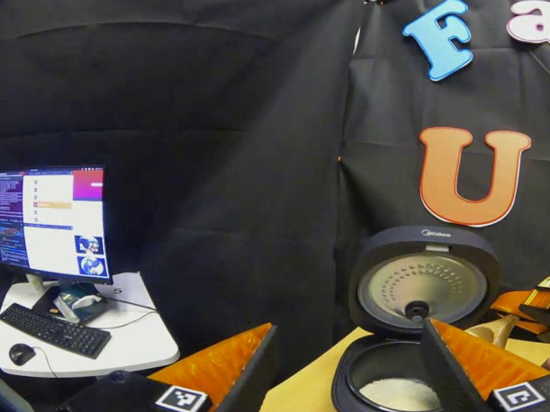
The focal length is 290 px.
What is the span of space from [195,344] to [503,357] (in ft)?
3.410

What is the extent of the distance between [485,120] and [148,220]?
1012 millimetres

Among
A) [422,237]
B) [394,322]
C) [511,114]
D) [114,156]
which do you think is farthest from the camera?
[114,156]

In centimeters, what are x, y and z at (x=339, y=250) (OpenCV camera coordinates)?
(21.7, 17.4, 94.2)

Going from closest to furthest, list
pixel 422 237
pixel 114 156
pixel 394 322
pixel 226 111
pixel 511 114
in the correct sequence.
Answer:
pixel 422 237
pixel 394 322
pixel 511 114
pixel 114 156
pixel 226 111

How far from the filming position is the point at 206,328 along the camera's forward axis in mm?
901

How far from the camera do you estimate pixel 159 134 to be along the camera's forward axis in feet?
2.449

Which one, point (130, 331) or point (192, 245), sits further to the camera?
point (192, 245)

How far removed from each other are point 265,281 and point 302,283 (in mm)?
128

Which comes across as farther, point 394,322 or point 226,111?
point 226,111

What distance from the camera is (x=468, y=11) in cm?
55.6

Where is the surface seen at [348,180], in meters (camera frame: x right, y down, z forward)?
(0.241, -0.097, 0.911)

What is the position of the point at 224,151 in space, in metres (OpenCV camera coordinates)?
(-0.157, -0.182, 0.840)

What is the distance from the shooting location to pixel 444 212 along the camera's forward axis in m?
0.656

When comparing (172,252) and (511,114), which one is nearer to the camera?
(511,114)

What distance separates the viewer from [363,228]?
34.19 inches

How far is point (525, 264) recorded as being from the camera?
459 millimetres

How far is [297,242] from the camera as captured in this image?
3.002 ft

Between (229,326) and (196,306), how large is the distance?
141mm

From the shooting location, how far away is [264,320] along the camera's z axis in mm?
920

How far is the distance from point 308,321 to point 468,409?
0.980 m

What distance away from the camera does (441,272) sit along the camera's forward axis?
32.8 cm

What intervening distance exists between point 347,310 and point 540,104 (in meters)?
0.951
